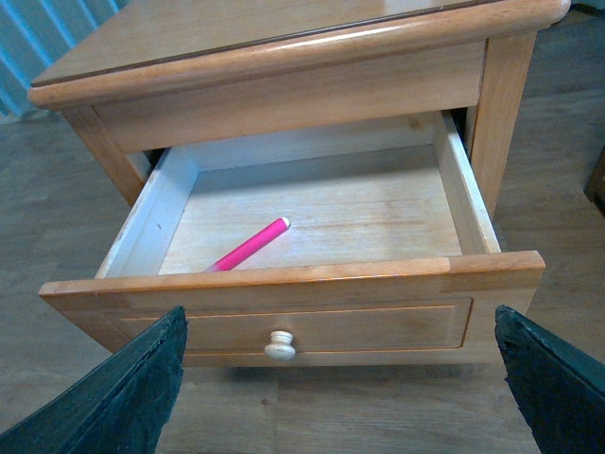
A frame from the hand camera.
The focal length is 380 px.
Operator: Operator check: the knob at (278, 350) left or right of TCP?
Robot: left
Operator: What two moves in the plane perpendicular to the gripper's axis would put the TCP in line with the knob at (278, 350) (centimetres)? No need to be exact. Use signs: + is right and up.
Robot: [-3, -16]
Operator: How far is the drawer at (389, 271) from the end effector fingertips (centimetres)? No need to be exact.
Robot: 15
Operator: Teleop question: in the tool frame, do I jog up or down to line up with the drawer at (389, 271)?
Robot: down
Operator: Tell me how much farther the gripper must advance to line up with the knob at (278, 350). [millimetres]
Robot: 133
